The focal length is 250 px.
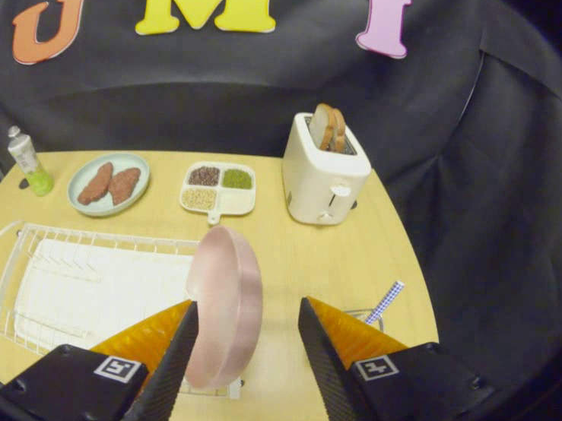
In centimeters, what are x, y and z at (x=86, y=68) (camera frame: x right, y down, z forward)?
(-48.8, -43.3, 36.8)

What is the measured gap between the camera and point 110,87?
0.447 meters

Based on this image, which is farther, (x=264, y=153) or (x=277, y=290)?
(x=264, y=153)

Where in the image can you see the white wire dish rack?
(61, 283)

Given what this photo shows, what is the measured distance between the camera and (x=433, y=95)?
576mm

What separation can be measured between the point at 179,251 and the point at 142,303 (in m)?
0.125

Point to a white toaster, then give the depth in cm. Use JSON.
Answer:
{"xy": [323, 172], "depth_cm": 39.3}

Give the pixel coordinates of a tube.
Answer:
[29, 161]

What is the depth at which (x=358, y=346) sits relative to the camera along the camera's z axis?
9.0cm

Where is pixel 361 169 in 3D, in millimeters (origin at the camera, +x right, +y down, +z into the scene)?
(137, -79, 393)

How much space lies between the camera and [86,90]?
1.378ft

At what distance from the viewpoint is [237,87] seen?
0.538 m

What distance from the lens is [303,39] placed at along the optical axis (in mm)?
447

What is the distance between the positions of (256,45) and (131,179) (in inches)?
18.38

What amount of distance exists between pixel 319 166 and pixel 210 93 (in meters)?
0.381

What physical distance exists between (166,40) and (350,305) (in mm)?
757

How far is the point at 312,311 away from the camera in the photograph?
12.8cm

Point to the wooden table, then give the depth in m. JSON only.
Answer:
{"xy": [319, 264], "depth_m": 0.447}

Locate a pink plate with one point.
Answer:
(224,305)

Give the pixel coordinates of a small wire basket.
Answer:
(365,315)

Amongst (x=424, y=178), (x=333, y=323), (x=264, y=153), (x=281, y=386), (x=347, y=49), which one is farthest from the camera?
(x=424, y=178)

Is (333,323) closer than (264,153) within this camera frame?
Yes

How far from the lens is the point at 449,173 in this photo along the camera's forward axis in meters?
0.736
